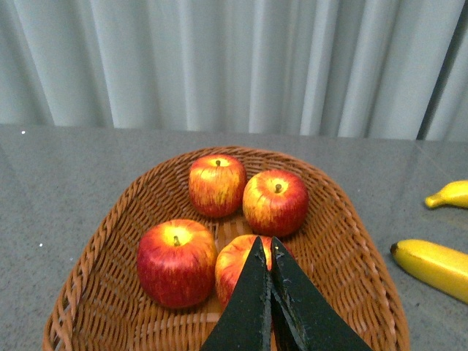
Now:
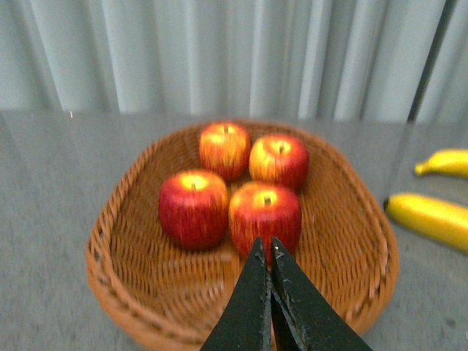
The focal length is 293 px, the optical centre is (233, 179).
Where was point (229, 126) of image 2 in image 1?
[222, 158]
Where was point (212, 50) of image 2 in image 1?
[209, 63]
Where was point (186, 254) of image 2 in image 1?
[169, 313]
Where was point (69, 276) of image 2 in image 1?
[38, 338]
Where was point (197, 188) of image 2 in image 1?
[181, 242]
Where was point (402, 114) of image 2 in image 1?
[412, 130]
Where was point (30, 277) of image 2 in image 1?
out of view
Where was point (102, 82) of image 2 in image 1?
[95, 96]
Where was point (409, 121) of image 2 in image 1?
[419, 138]
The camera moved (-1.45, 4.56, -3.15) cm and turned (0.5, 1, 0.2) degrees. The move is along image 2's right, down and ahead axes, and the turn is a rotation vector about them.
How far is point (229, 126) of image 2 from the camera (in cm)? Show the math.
Match in image 1: (222, 158)
Lens distortion: small
With the camera's turn undone = (222, 158) rotated by (-0.5, -1, -0.2) degrees = (217, 161)
Disparity in y = 161 − 126 = 35 px
Pixels from centre = 161 − 179 = -18 px
Depth = (focal length × move down − pixels from centre × move ahead) / disparity = (293 × 4.56 − (-18) × (-3.15)) / 35 = (1336.08 − 56.7) / 35 = 1279.38 / 35 = 36.6 cm
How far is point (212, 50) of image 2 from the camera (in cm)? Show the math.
Match in image 1: (209, 63)
Lens distortion: small
With the camera's turn undone = (209, 63) rotated by (-0.5, -1, -0.2) degrees = (204, 66)
Disparity in y = 66 − 50 = 16 px
Pixels from centre = 66 − 179 = -113 px
Depth = (focal length × move down − pixels from centre × move ahead) / disparity = (293 × 4.56 − (-113) × (-3.15)) / 16 = (1336.08 − 355.95) / 16 = 980.13 / 16 = 61.3 cm
